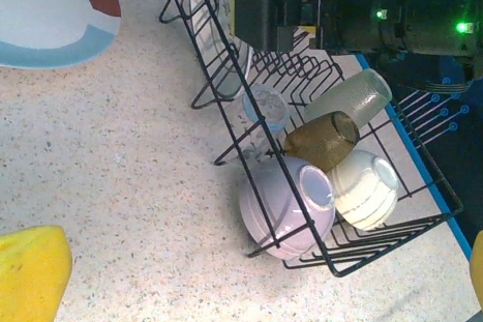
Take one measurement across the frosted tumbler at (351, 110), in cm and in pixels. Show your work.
True size ≈ 7.3 cm
Opposite edges: (334, 86), (364, 127)
Size in pixels = √((364 - 334)² + (127 - 86)²) = 51 px
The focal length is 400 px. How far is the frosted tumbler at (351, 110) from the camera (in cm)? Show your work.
Depth = focal length · true size / size in pixels = 400 · 7.3 / 51 = 57.3 cm
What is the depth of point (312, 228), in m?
0.353
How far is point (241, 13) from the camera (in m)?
0.330
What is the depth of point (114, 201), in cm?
37.1
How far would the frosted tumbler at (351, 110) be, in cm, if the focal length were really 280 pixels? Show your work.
Depth = focal length · true size / size in pixels = 280 · 7.3 / 51 = 40.1 cm
